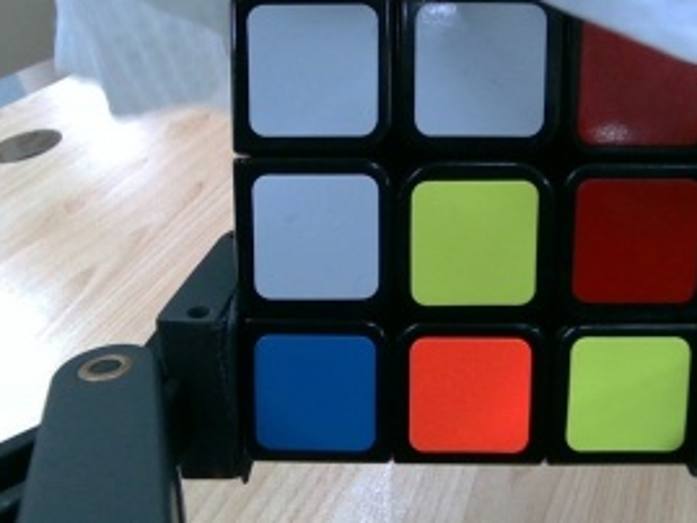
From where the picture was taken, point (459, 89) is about 68 millimeters away.
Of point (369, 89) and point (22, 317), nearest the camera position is point (369, 89).
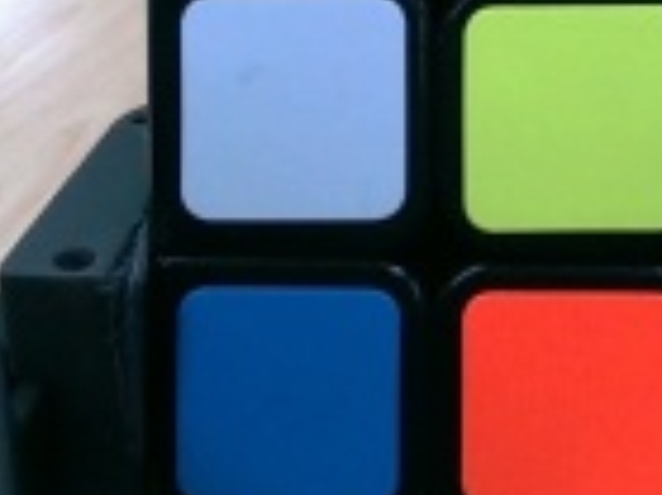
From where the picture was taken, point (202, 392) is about 78 millimeters away.
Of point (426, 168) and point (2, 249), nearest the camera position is point (426, 168).
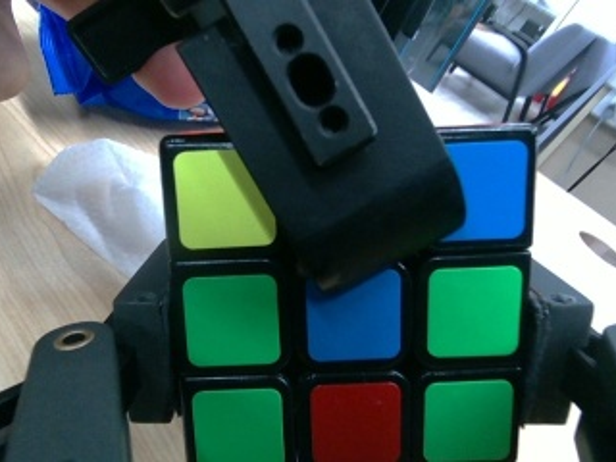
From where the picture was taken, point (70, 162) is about 196 millimeters away.
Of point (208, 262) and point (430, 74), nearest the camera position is point (208, 262).
